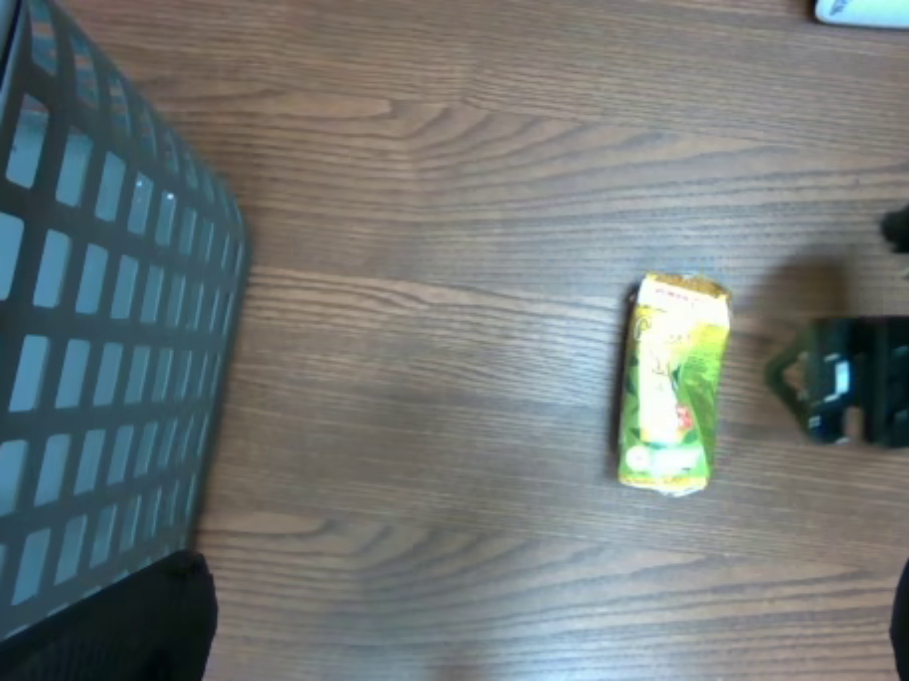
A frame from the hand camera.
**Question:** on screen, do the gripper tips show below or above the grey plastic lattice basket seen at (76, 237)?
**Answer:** below

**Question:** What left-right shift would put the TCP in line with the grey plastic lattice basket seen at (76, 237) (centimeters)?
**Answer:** 16.6 centimeters left

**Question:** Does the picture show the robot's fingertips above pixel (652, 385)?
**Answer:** no

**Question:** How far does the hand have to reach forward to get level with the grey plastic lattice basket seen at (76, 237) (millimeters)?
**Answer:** 154 millimeters

